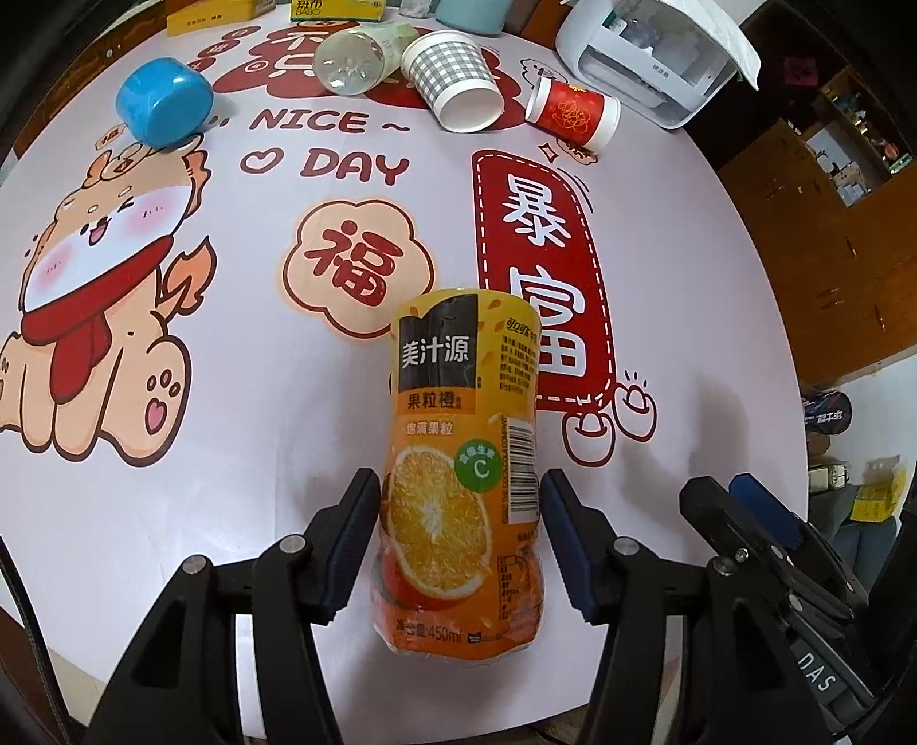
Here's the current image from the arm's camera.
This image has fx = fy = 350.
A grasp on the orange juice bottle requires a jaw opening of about 0.05 metres.
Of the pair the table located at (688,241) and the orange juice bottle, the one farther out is the table.
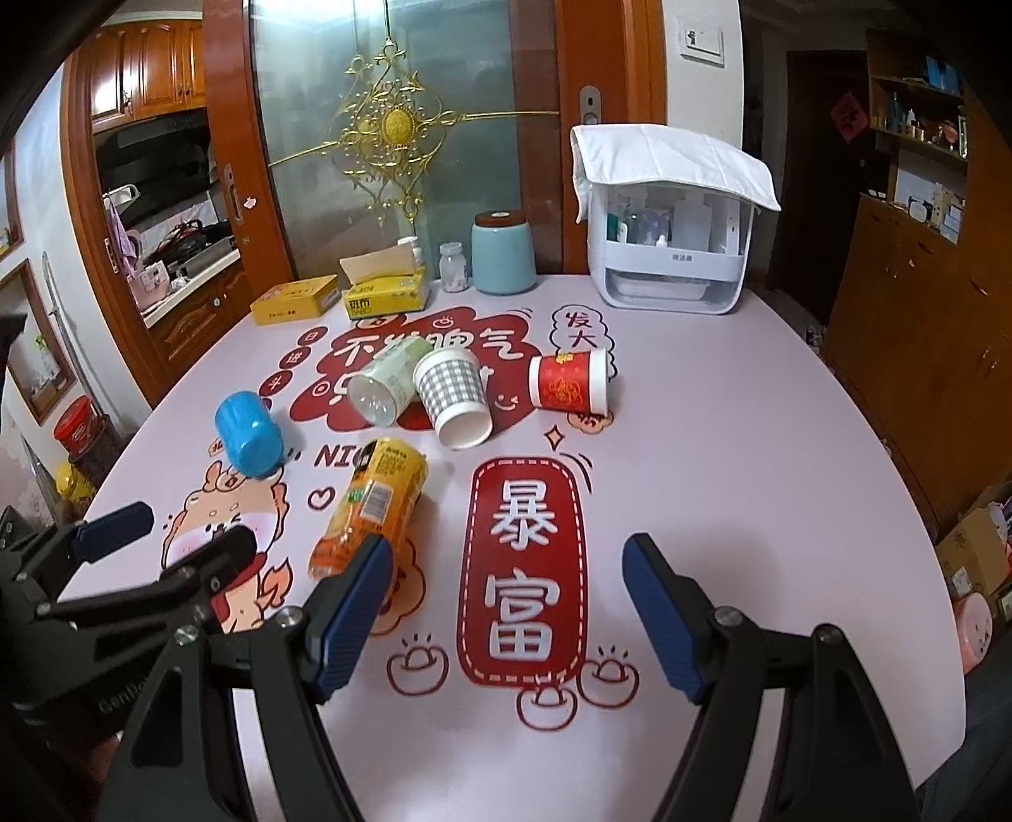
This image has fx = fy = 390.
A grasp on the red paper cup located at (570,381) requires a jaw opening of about 0.08 metres.
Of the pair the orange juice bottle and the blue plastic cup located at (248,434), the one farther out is the blue plastic cup.
